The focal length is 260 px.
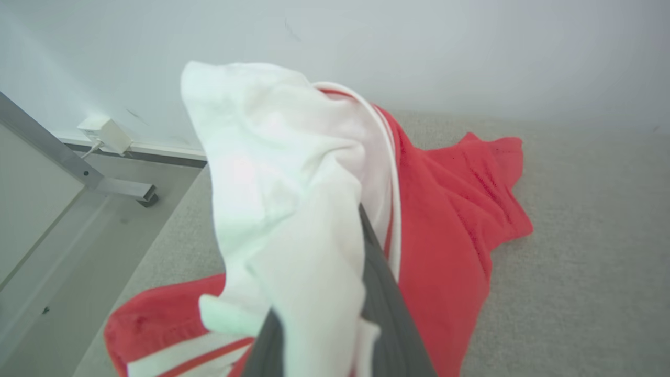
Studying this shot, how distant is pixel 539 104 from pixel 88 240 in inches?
39.65

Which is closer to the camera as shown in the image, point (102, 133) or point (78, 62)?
point (78, 62)

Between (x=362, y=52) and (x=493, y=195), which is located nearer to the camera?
(x=493, y=195)

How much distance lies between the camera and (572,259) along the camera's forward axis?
14.6cm

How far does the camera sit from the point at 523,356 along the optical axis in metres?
0.121

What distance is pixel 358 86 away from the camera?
0.388 m

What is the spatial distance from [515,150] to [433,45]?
0.212 metres

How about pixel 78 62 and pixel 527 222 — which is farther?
pixel 78 62

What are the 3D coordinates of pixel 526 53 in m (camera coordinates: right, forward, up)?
(0.239, 0.303, 0.182)

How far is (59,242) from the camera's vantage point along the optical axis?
2.077 feet

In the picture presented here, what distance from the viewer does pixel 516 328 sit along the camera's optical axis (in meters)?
0.129

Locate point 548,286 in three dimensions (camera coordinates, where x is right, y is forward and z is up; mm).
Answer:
(122, 139, -50)

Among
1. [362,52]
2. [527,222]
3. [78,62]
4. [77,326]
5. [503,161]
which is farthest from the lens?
[77,326]

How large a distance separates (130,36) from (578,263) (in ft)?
2.075

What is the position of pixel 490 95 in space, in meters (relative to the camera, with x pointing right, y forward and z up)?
(0.222, 0.353, 0.148)

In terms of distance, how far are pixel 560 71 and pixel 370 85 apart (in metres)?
0.246

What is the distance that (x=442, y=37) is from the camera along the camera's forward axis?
31.3 centimetres

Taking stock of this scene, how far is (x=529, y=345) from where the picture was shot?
0.123 m

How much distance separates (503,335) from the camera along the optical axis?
12.8 centimetres

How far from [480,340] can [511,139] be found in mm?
150

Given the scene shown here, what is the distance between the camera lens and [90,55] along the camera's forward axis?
44.5 cm

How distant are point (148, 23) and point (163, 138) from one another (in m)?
0.274

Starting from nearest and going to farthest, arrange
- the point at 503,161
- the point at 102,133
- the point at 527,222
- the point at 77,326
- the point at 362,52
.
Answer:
the point at 527,222, the point at 503,161, the point at 362,52, the point at 77,326, the point at 102,133
